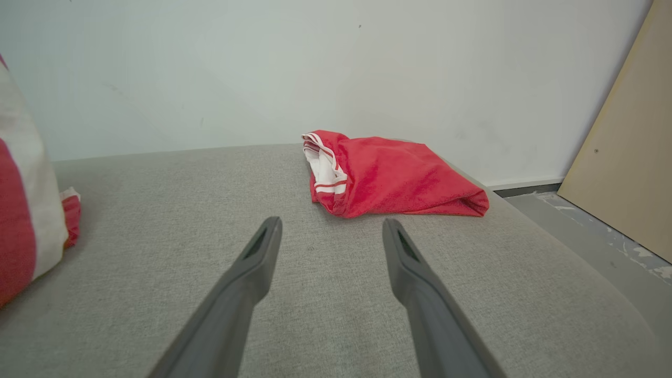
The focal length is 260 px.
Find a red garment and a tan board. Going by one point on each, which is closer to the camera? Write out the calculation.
Red garment: pixel (376, 175), depth ~ 29.8 cm
Tan board: pixel (617, 185), depth ~ 82.9 cm
Comparison: 29.8 < 82.9
Answer: red garment
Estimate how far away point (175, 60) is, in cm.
53.7
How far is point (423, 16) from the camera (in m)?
0.601
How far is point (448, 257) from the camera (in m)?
0.239
